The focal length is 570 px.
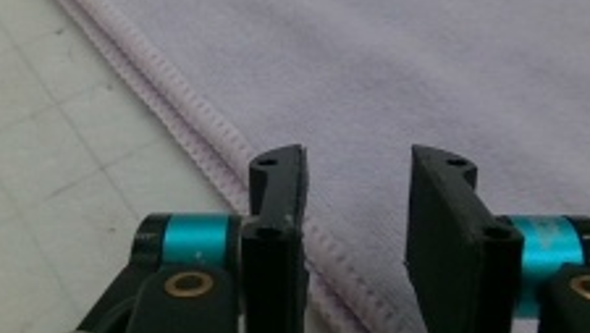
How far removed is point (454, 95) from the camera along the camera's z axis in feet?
0.501

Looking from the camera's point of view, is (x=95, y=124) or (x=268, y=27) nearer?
(x=95, y=124)

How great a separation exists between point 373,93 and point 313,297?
0.060 meters

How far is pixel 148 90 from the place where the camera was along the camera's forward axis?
14.6 cm

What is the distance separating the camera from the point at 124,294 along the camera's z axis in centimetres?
7.6

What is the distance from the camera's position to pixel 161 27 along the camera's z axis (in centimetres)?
15.9

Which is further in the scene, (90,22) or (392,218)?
(90,22)

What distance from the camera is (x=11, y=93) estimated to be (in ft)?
0.467

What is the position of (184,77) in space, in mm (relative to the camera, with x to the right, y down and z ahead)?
(-29, -23, 149)

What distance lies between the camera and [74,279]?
0.116 metres

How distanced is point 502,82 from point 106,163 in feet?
0.349

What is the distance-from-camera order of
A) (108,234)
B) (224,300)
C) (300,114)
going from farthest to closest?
(300,114) > (108,234) > (224,300)

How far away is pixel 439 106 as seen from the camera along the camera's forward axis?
0.150 m

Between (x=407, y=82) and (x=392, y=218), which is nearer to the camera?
(x=392, y=218)

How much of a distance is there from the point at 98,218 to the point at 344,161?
0.188 feet

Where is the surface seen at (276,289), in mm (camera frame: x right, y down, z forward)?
(-2, 16, 74)

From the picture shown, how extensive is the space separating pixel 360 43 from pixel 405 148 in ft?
0.124

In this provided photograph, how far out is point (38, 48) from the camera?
0.152m

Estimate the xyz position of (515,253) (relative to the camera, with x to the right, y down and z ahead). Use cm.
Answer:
(2.7, 1.1, 7.0)

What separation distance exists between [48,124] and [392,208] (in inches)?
3.32

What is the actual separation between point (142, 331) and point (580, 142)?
0.412 ft

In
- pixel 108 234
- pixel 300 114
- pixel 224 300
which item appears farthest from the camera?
pixel 300 114

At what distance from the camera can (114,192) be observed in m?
0.128
